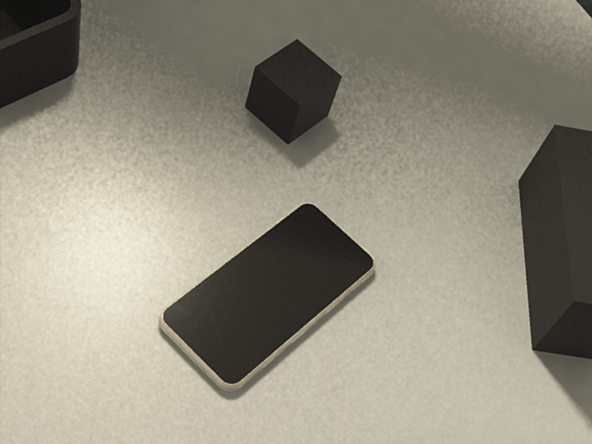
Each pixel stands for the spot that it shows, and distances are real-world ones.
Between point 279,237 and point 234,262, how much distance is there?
38 mm

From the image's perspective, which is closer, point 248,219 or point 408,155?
point 248,219

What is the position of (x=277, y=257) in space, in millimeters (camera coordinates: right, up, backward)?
(-13, -24, -700)

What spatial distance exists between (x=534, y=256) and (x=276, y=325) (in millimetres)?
196

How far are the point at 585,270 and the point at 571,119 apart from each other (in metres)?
0.209

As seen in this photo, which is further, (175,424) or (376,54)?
(376,54)

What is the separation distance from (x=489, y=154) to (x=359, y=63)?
0.414 ft

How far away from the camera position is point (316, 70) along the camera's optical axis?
2.465 feet

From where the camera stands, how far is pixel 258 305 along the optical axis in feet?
2.221

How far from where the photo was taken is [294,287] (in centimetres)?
69.0

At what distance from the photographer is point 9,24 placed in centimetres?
77.3

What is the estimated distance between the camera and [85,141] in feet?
2.399

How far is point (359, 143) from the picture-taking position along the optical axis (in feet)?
2.564

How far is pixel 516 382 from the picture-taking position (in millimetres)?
694

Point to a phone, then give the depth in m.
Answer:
(266, 296), 0.682 m

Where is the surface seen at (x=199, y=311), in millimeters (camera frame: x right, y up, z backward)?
(-62, -58, -665)

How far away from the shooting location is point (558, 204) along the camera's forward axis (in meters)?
0.706

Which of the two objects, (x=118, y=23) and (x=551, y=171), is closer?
(x=551, y=171)
